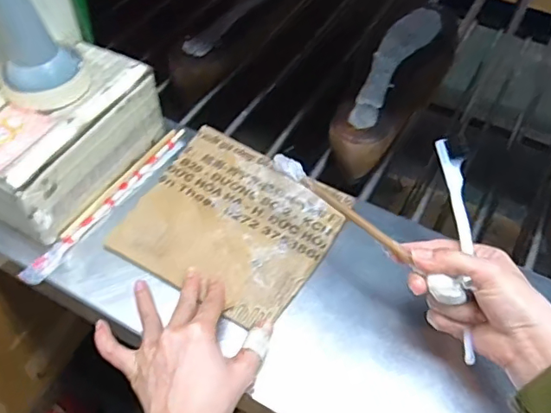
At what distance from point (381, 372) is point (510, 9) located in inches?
39.17

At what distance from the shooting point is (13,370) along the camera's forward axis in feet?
2.285

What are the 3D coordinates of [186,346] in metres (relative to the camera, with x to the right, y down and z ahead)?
(-0.068, 0.107, 0.385)

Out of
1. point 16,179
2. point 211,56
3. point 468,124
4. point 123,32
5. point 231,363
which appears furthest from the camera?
point 468,124

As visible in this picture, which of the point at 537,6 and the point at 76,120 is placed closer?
the point at 76,120

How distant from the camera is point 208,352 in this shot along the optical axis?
0.390 metres

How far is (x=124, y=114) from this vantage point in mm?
529

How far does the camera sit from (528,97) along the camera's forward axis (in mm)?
1276

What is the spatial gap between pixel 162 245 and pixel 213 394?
0.171 metres

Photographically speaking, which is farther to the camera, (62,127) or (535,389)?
(62,127)

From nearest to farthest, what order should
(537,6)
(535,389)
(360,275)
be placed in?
(535,389) → (360,275) → (537,6)

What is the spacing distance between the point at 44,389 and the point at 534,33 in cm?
126.0

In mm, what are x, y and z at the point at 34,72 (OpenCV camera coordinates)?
(-232, -129, 494)

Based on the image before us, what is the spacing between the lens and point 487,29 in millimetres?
1281

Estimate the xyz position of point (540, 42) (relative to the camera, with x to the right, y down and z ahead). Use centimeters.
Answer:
(61.4, -37.9, 122.0)

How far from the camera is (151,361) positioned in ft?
1.277

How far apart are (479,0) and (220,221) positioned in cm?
104.9

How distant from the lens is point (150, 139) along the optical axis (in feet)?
1.914

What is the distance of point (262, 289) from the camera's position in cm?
46.7

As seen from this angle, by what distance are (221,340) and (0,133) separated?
0.280m

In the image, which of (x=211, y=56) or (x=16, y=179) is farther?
(x=211, y=56)

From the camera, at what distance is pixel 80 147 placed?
1.593ft

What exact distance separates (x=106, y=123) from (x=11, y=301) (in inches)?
11.15
